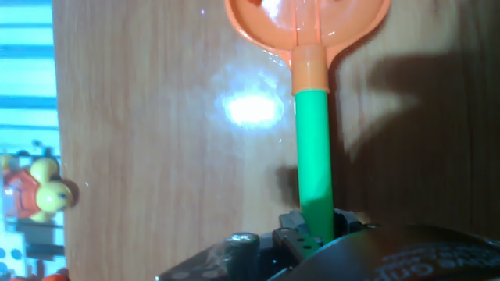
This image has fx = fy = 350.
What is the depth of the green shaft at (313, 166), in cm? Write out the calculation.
Actual span ≈ 1.6 cm
Endpoints: (298, 167), (330, 165)
Apparent span = sqrt((330 - 298)^2 + (167 - 165)^2) = 32 px
Distance = focal length * actual span / apparent span = 350 * 1.6 / 32 = 17.5 cm
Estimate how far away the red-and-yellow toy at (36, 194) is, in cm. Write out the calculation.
Actual span ≈ 5.3 cm
Endpoints: (36, 160), (36, 221)
Apparent span = 221 - 160 = 61 px
Distance = focal length * actual span / apparent span = 350 * 5.3 / 61 = 30.4 cm
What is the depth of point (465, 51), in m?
0.258
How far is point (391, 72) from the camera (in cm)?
26.7
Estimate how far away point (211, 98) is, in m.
0.289
